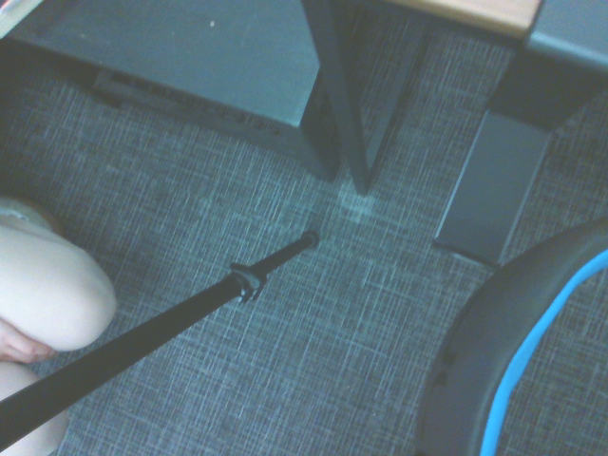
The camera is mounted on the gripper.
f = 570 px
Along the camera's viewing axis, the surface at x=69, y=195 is 1.083 m out.
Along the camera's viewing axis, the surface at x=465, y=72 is 0.986 m out.
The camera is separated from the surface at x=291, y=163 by 1.017 m.
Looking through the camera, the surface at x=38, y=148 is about 1.099 m away.
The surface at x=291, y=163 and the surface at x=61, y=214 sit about 0.444 m from each other.
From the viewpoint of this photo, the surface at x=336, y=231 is 0.998 m away.
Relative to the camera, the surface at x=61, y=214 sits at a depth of 1.082 m.
